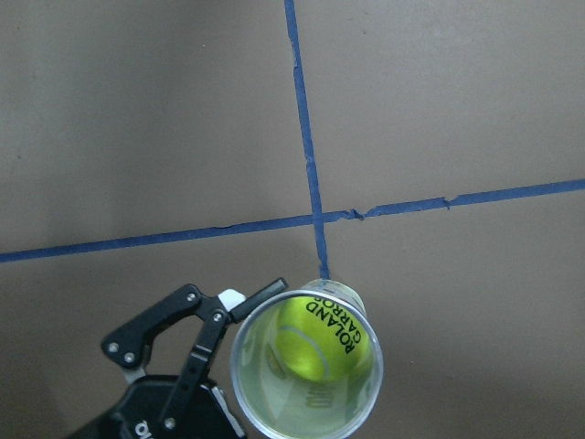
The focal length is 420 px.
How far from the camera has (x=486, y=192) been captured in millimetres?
408

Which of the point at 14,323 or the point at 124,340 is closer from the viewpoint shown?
the point at 124,340

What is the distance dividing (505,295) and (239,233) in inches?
10.41

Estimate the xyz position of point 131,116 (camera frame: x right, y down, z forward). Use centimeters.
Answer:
(-17.6, -11.0, 45.7)

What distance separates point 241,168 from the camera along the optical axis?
0.438m

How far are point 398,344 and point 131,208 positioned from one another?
30.4 cm

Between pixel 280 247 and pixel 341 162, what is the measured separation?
106mm

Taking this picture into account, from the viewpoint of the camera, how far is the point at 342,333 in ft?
0.899

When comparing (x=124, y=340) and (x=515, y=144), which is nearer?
(x=124, y=340)

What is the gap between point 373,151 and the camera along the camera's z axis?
0.424 metres

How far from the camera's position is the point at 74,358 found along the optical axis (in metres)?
0.439

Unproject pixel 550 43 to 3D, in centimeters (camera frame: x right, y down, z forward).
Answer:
(25.4, -17.2, 41.5)

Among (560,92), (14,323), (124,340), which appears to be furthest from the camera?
(14,323)

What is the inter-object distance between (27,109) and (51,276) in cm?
19.0

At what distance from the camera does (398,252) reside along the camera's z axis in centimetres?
41.2

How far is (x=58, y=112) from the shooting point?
0.467 meters

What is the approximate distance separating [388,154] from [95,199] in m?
0.312

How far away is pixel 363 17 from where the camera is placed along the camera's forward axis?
43.9 centimetres

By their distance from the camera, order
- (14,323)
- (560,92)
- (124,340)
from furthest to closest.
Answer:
1. (14,323)
2. (560,92)
3. (124,340)

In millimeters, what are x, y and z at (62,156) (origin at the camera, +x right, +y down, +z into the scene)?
(-252, -67, 461)

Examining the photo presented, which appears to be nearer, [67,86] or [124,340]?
[124,340]

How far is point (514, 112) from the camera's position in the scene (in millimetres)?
412

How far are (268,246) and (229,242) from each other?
40mm
